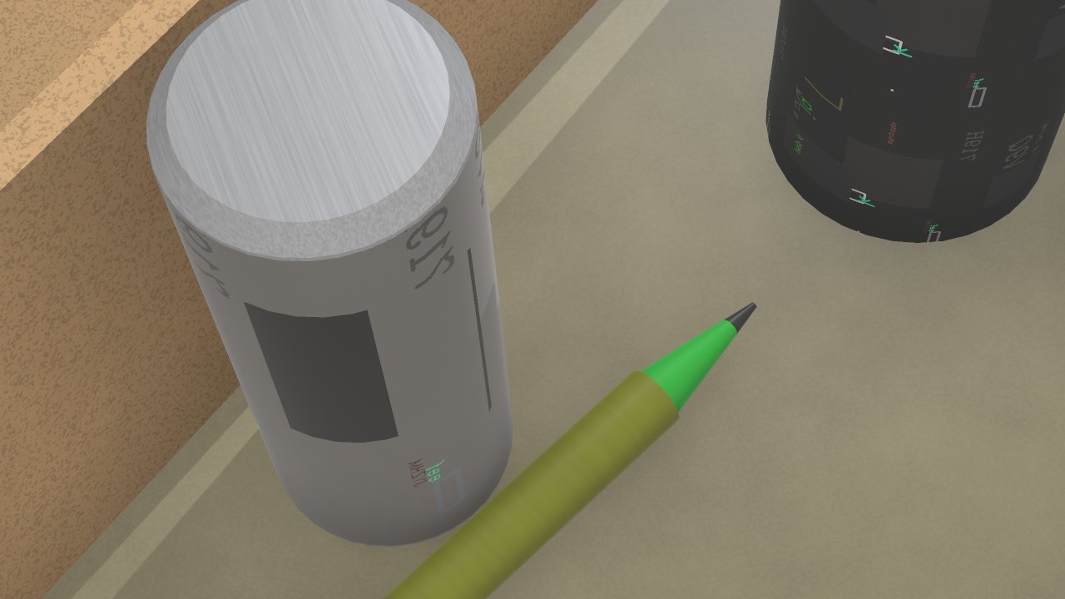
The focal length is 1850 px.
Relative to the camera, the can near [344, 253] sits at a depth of 0.283 metres.
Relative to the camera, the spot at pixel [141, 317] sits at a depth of 0.364 metres.
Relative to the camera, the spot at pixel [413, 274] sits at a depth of 0.298 metres.
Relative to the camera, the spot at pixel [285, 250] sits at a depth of 0.283 metres.
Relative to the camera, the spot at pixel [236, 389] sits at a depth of 0.417 metres.
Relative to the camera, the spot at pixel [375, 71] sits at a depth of 0.294 metres.
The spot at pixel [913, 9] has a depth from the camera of 0.350 metres.
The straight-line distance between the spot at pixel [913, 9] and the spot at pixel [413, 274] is 0.116 metres.
